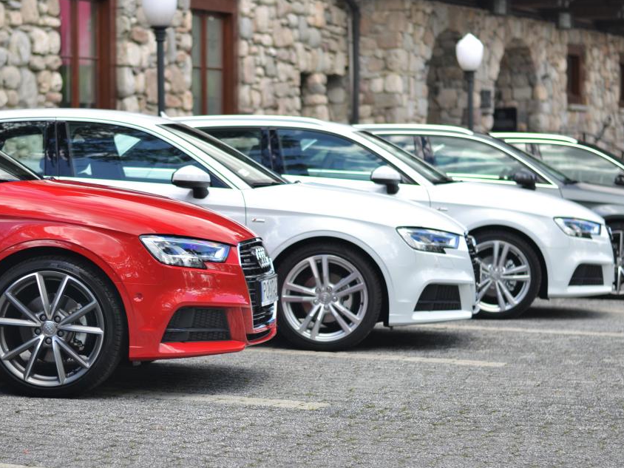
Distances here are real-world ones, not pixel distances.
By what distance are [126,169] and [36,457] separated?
3.71 metres

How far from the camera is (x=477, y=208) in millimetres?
10750

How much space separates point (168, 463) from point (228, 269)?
5.54ft

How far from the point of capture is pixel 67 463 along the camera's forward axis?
5.29 meters

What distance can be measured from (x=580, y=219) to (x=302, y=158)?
7.74 feet

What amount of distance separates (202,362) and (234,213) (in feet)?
3.37

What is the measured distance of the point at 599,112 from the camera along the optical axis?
32415mm

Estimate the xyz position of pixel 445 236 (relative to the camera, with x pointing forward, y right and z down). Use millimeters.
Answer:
(8818, 879, 19)

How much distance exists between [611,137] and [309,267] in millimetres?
26102

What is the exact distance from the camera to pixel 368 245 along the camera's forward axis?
8.53 meters

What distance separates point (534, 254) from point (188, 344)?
4688 mm

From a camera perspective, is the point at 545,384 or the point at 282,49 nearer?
the point at 545,384

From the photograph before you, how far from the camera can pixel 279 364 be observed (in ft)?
26.5

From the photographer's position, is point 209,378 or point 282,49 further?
point 282,49

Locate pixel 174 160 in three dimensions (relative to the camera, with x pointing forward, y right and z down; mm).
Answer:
(8729, -895, -483)

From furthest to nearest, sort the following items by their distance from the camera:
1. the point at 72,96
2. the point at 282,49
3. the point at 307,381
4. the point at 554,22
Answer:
the point at 554,22 → the point at 282,49 → the point at 72,96 → the point at 307,381

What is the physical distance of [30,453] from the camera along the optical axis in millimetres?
5459

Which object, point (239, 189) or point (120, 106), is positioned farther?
point (120, 106)

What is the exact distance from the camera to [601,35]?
32352mm

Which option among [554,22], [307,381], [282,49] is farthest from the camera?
[554,22]

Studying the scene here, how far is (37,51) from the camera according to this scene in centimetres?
1578

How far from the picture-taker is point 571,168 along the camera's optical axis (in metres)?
14.0

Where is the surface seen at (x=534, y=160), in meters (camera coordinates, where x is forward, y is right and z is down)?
(12.66, 2.11, -0.69)
